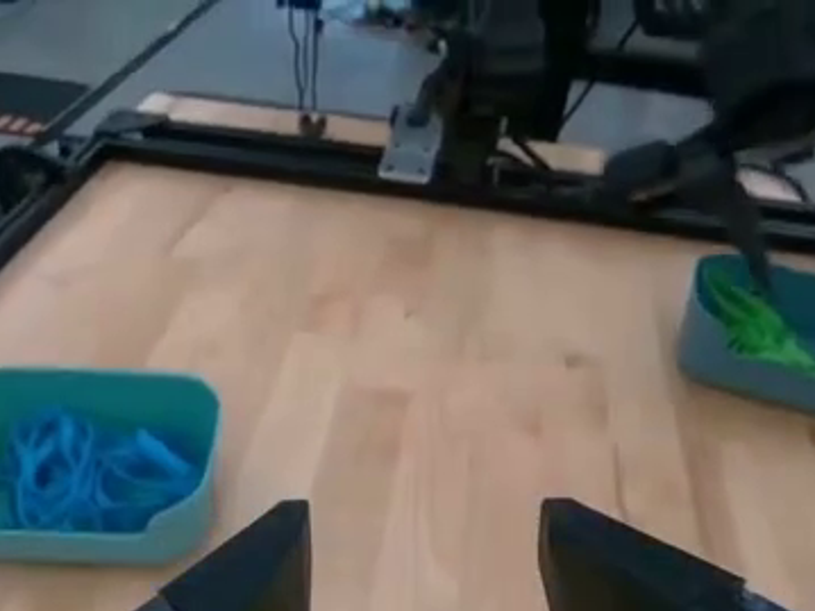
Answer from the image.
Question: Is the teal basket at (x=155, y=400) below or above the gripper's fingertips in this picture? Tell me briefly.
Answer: In the picture, the teal basket at (x=155, y=400) is above the gripper's fingertips.

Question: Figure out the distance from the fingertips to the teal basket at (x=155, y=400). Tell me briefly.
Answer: 34.9 cm from the fingertips.

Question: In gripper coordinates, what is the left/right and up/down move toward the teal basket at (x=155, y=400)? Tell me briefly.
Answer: It's 12.9 cm left and 8.4 cm down.

